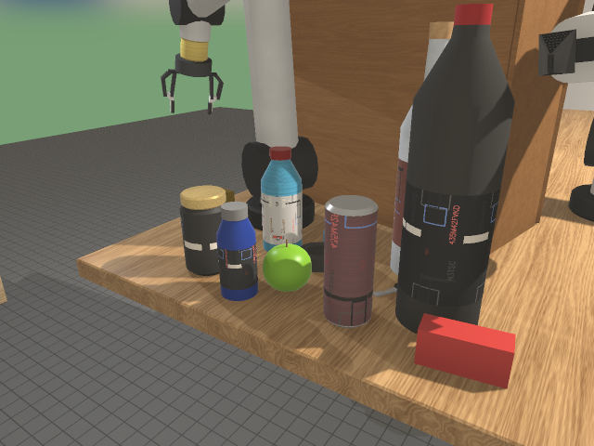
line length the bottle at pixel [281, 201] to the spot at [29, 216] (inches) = 97.2
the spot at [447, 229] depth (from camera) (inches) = 16.5
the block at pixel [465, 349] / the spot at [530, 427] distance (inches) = 2.9
